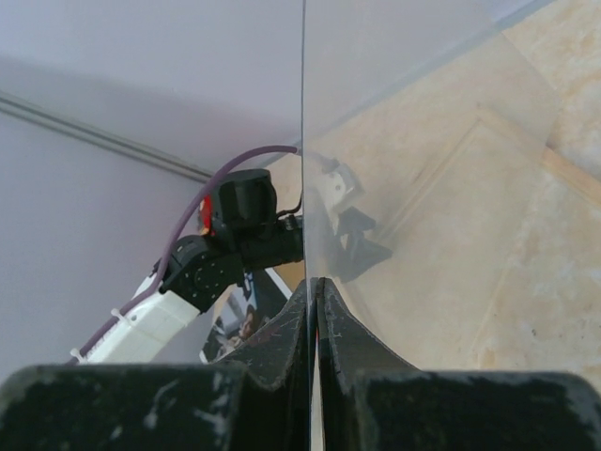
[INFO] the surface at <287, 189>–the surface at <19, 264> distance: 535 mm.
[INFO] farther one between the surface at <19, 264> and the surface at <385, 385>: The surface at <19, 264>.
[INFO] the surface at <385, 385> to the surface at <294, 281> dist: 724 mm.
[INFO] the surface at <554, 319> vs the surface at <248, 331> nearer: The surface at <554, 319>.
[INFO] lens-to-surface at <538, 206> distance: 430 mm.
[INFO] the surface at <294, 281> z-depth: 751 mm.
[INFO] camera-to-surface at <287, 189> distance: 852 mm.
